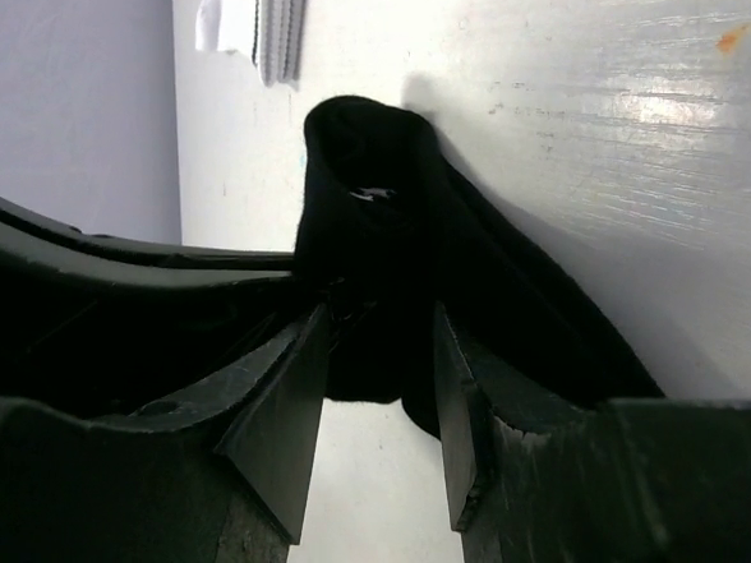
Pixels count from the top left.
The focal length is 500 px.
Q: the black fabric ankle sock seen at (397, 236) less than 1.4 centimetres from the end effector fingertips
(yes/no)
A: no
